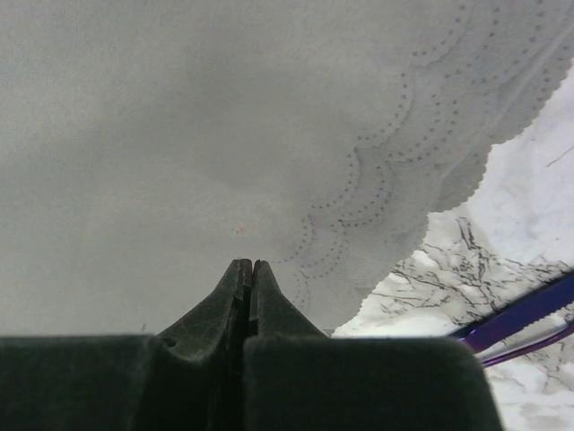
Can you measure point (x=368, y=185) to point (x=136, y=111) in m?
Answer:
I get 0.106 metres.
How far is point (x=534, y=59) to point (x=491, y=153) in m?
Answer:
About 0.038 metres apart.
Please tell me whether point (x=238, y=52) or point (x=368, y=185) is farther from the camera.
Answer:
I'd go with point (x=368, y=185).
dist point (x=191, y=41) to point (x=238, y=52) in m?
Answer:
Around 0.018 metres.
From where this photo was taken, how far away is point (x=136, y=111) in m?
Answer:
Roughly 0.163 metres.
Guess how far point (x=534, y=59) is from the lens. Answer in m.
Answer:
About 0.148 metres from the camera.
I'd like to know which is nearer the camera: point (x=191, y=41) or point (x=354, y=155).
Answer:
Closer: point (x=191, y=41)
